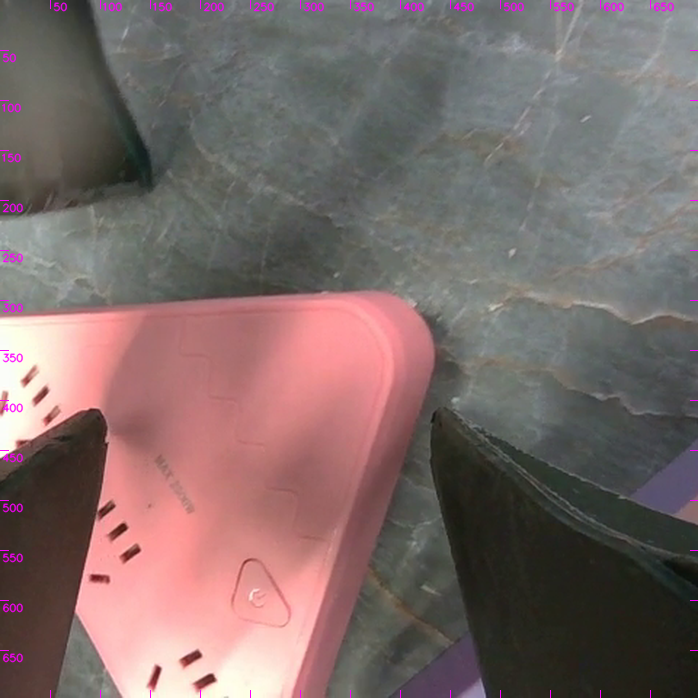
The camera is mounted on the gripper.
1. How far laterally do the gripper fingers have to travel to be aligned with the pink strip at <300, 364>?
0.7 cm to the right
